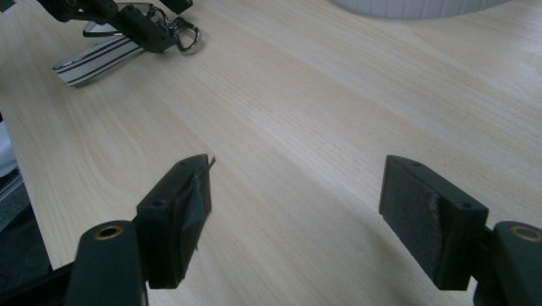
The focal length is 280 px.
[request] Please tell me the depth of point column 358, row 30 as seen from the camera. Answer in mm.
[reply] 179
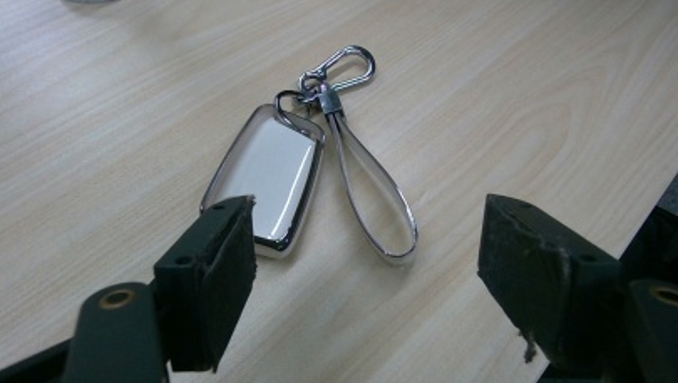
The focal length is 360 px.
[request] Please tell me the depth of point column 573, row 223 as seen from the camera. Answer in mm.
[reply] 167
